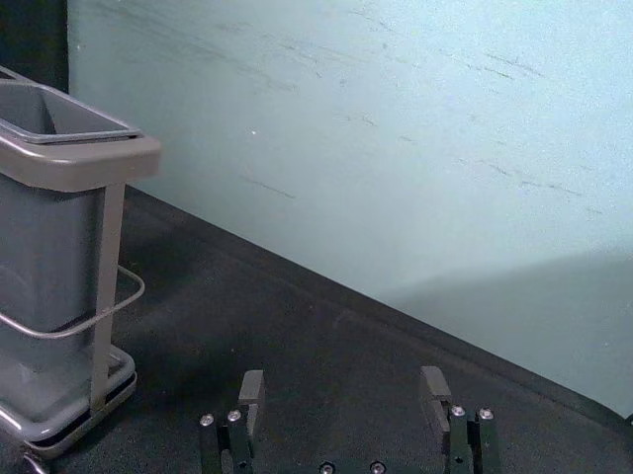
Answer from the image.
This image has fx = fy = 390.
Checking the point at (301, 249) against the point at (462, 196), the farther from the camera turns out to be the point at (301, 249).
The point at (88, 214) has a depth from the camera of 16.5 cm.
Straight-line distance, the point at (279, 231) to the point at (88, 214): 64.0 cm.
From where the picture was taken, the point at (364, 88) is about 64.2 cm away.
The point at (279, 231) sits 80.5 cm from the camera.
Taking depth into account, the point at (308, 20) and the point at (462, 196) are 38.6 cm apart.
